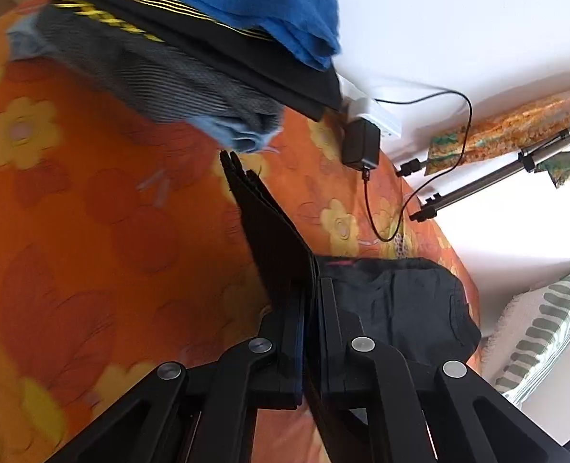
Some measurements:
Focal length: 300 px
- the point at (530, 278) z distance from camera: 691 millimeters
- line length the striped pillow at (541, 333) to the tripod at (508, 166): 616 millimeters
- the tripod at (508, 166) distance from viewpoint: 381 millimeters
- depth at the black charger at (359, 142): 370 millimeters
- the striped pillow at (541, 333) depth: 591 millimeters
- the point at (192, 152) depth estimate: 236 millimeters
